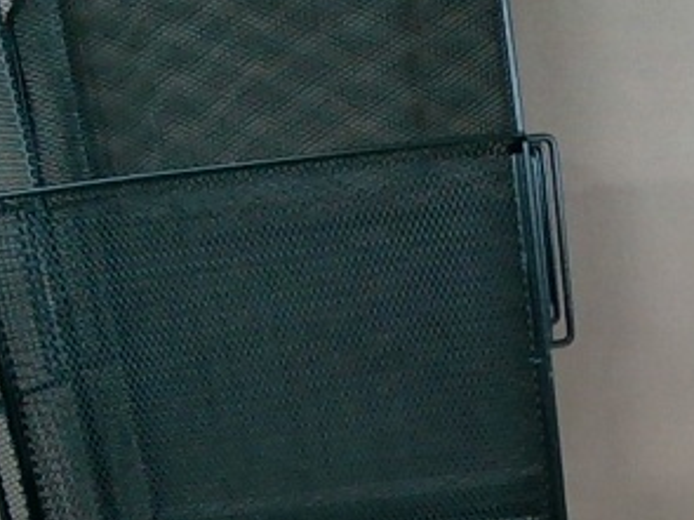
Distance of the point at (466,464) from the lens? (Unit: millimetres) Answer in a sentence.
That's 518 mm.
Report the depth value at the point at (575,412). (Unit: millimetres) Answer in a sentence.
The point at (575,412) sits about 518 mm away.
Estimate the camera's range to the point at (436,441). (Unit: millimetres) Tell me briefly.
Depth: 519 mm.
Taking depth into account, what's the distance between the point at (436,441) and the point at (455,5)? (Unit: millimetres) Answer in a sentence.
I get 242 mm.
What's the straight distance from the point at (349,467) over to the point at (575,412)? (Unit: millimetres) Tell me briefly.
Looks like 136 mm.
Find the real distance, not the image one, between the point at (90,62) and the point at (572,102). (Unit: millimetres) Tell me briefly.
approx 267 mm
